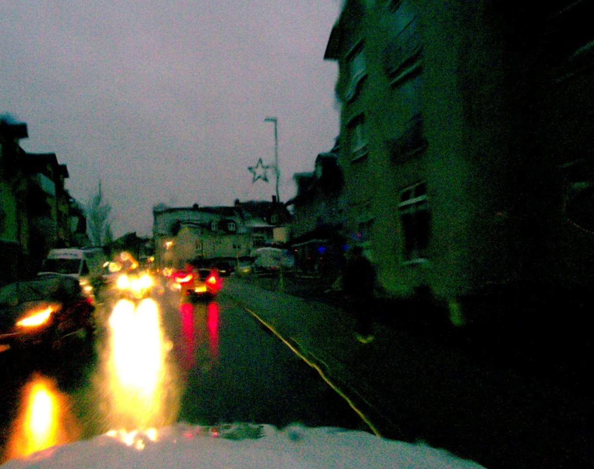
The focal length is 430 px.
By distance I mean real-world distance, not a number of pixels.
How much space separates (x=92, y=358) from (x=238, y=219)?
71.7m

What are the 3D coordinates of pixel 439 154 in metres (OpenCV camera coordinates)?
(3.78, -2.10, 12.68)

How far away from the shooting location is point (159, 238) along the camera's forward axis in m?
69.8

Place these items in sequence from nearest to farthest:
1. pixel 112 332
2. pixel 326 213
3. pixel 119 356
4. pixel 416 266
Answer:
1. pixel 119 356
2. pixel 112 332
3. pixel 416 266
4. pixel 326 213

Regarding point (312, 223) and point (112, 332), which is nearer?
point (112, 332)

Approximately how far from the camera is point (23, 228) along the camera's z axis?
24299 mm

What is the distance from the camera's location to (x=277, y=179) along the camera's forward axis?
830 inches

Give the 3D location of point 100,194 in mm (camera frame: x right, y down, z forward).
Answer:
(-14565, -2947, 30225)

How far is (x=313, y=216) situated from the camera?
36.1m

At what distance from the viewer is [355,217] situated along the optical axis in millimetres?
17963

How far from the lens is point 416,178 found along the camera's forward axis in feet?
45.0

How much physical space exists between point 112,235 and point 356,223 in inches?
788

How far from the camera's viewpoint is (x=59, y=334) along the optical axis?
7220 mm

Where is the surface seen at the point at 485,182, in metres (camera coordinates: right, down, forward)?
(4.61, -1.24, 11.76)

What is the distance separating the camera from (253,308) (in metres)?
14.7

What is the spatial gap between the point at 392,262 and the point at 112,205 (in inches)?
891

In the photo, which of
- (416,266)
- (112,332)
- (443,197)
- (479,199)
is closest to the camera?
(112,332)

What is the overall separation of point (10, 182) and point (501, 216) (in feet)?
73.5

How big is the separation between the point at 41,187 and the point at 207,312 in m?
15.9

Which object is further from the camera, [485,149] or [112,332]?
[485,149]

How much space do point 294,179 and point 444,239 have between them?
28795mm

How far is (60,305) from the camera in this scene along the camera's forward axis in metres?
7.61
